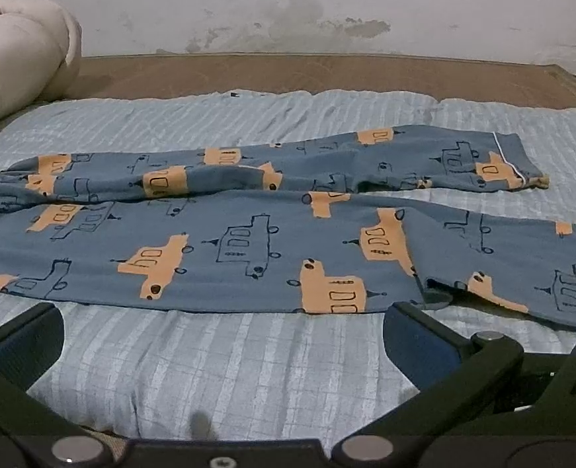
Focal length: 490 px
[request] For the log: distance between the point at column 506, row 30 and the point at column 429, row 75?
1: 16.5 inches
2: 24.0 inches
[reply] 1
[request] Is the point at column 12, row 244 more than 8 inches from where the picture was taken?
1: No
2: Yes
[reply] 2
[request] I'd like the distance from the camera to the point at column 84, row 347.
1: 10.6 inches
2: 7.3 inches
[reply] 1
